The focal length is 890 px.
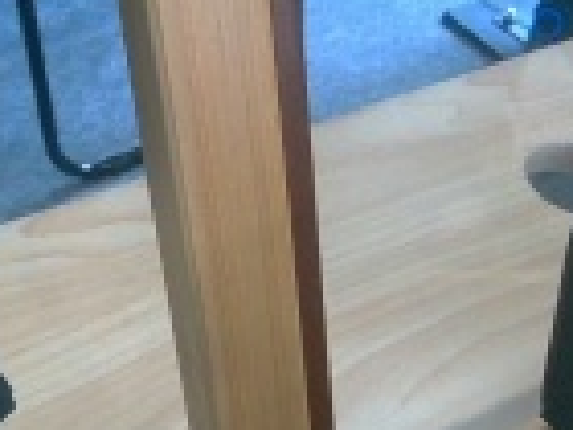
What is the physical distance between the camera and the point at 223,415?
145 millimetres

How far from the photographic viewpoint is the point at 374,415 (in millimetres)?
175

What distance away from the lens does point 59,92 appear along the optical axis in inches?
53.25

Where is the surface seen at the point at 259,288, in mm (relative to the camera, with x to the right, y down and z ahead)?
(-5, 12, 139)

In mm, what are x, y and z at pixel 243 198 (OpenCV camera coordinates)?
(-7, -2, 132)

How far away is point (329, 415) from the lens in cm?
15.8

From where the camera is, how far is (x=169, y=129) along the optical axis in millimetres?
123

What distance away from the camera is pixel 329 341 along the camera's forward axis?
0.539ft

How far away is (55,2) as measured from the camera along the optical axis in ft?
4.99

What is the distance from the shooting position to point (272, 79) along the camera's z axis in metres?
0.13

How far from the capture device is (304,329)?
14.7 centimetres

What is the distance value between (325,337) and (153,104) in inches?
2.04

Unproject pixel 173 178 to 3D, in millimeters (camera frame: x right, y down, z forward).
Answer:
(-16, -5, 126)
